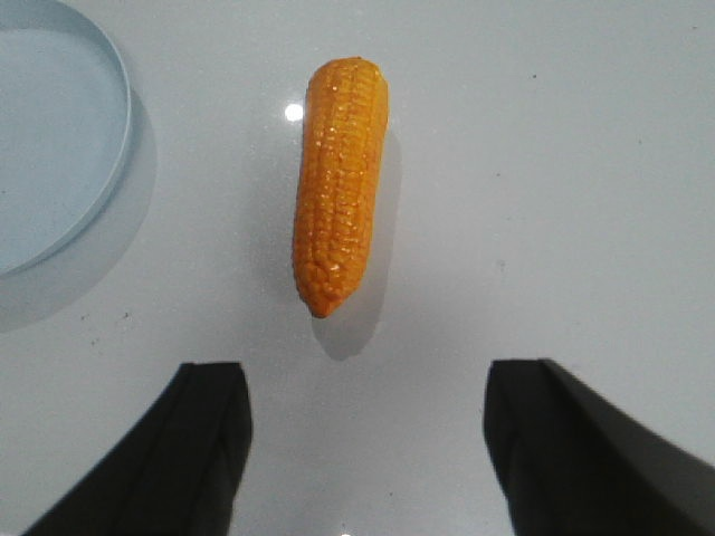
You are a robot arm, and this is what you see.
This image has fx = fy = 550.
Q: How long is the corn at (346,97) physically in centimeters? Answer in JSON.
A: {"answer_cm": 13.2}
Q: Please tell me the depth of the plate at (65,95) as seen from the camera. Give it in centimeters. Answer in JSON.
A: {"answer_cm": 33.6}
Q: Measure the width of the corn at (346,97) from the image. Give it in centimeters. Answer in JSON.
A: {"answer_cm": 3.8}
